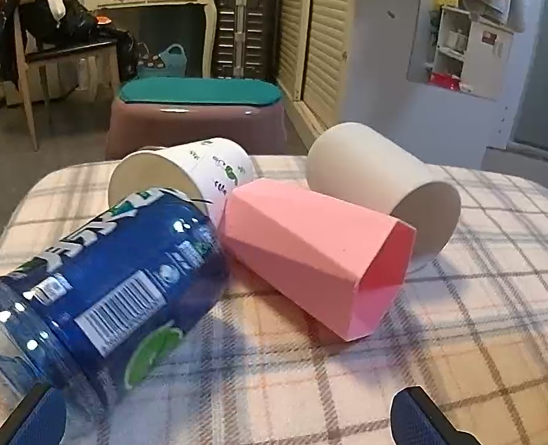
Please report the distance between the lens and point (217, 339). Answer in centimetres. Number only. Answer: 19.3
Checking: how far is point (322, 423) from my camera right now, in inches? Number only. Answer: 6.3
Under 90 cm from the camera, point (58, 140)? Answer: No.
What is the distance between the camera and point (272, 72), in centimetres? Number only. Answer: 234.7
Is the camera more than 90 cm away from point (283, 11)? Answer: Yes.
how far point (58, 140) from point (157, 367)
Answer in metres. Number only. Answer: 1.802
